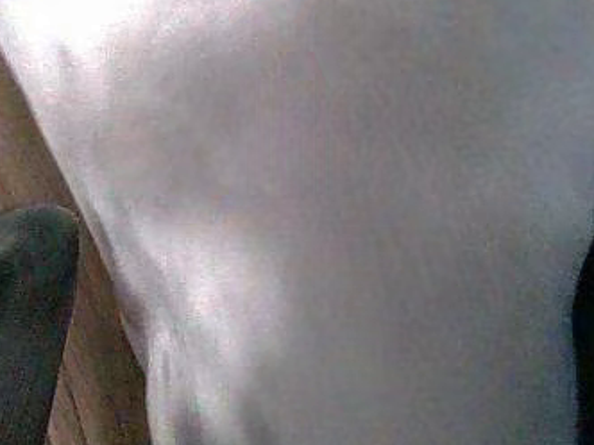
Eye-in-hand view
Can you tell if the grey fabric located at [355, 95] is more than 18 centimeters away from the camera?
nope
How far is the spot at pixel [222, 181] from where the picture was taken?
9 centimeters
How far are the spot at pixel [494, 301] and the grey fabric located at [355, 95] from each other?
3 centimeters
Check whether the distance from the camera to the spot at pixel [419, 176] is below 20 centimeters.
yep
